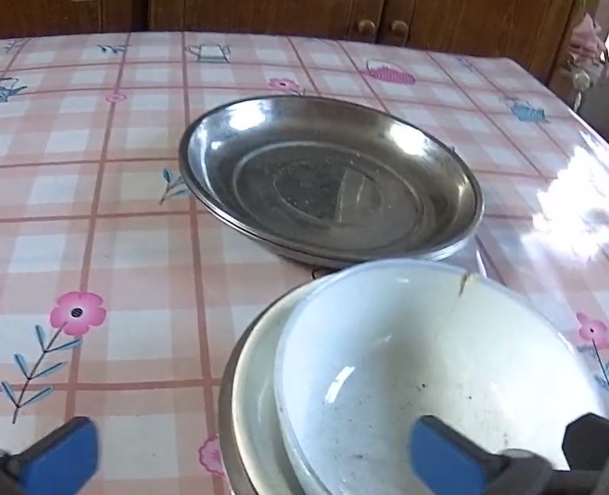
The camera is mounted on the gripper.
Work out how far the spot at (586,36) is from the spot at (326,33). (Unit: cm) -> 57.7 cm.
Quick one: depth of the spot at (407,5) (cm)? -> 68.7 cm.
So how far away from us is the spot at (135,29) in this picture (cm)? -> 66.0 cm.
